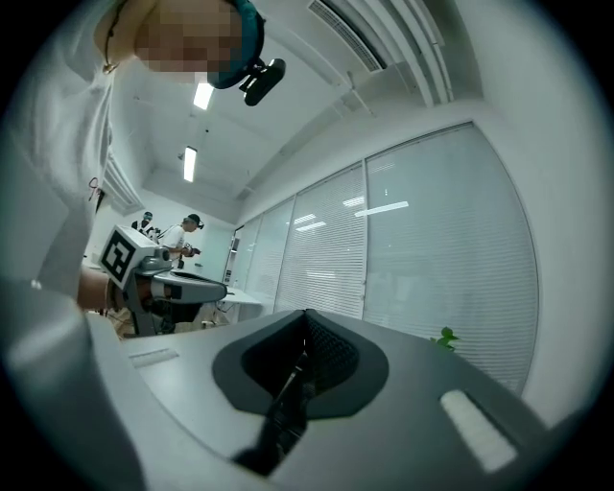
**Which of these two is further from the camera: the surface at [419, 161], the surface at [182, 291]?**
The surface at [419, 161].

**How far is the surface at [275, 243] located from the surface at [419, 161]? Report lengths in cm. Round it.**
About 209 cm.

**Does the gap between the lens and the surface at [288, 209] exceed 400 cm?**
No.

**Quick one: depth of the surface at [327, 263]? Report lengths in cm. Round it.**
About 138 cm.

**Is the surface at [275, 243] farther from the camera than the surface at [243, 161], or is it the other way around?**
The surface at [243, 161].

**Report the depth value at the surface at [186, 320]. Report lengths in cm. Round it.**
About 16 cm.

